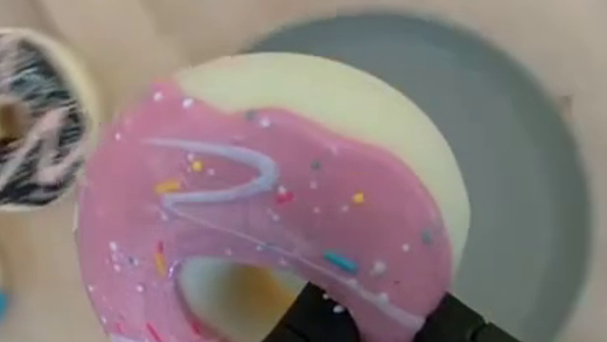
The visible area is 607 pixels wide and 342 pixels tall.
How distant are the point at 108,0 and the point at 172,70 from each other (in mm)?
43

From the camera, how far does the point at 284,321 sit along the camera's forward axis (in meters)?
0.08

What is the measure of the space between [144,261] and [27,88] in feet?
0.55

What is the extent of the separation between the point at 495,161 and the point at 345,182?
0.18m

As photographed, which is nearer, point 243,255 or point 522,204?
point 243,255

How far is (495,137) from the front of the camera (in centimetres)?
23.9

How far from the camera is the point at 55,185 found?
238 millimetres

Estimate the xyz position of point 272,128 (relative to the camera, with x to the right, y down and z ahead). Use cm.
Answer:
(-0.5, -0.6, 8.1)

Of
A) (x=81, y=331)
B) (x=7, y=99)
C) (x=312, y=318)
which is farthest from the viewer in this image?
(x=81, y=331)

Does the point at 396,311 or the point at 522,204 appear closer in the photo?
the point at 396,311

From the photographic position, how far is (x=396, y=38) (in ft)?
0.79

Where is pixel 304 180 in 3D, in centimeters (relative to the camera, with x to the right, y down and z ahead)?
(0.0, 0.2, 8.1)

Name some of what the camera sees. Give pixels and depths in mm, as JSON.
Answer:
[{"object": "chocolate donut", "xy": [0, 116], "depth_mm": 236}, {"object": "large pink-iced donut", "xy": [261, 230], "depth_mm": 85}, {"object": "grey plate", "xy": [527, 199], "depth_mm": 238}]

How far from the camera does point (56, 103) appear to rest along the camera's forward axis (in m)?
0.23

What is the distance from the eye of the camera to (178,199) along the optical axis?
90 mm

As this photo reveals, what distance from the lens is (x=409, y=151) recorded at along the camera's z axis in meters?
0.08

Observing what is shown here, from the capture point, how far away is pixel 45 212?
0.27m

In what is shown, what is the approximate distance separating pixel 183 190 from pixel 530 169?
19.1 cm
